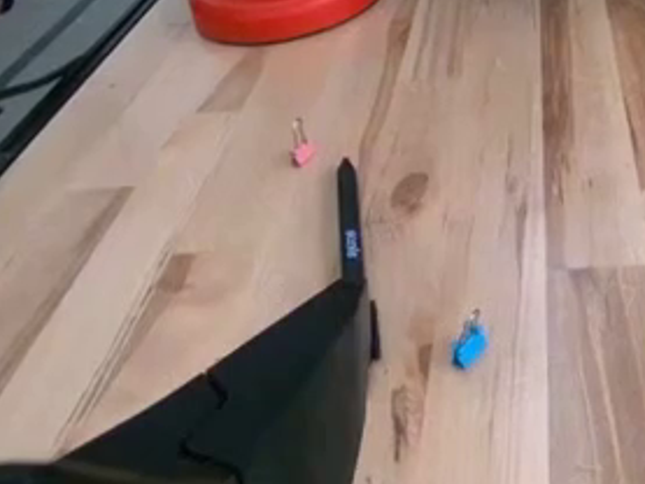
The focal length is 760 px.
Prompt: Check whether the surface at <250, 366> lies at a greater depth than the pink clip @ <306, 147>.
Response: No.

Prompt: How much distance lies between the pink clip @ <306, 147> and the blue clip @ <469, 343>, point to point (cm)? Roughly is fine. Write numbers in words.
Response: Seventeen centimetres.

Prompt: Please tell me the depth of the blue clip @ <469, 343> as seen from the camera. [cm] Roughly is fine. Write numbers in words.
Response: Twenty-nine centimetres.

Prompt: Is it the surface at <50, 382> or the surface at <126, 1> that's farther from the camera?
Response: The surface at <126, 1>.

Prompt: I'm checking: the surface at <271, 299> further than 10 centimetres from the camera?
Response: Yes.

